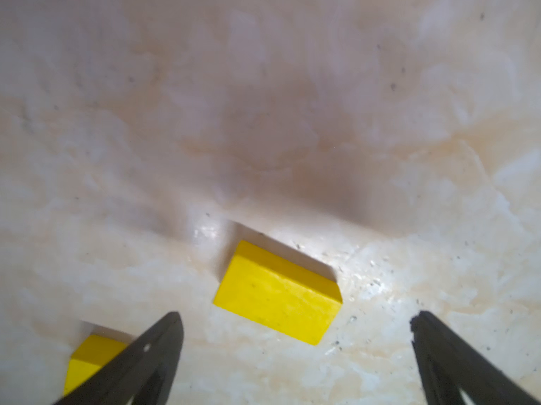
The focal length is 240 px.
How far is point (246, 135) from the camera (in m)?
0.112
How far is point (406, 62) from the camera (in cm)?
10.6
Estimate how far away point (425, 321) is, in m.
0.087
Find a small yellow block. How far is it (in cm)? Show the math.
Location: (271, 291)
Edge pixels: (227, 271), (333, 319)
Apparent size = √((333 - 227)² + (319 - 271)²) = 116 px
True size ≈ 5.9 cm
Distance = focal length · true size / apparent size = 240 · 5.9 / 116 = 12.2 cm
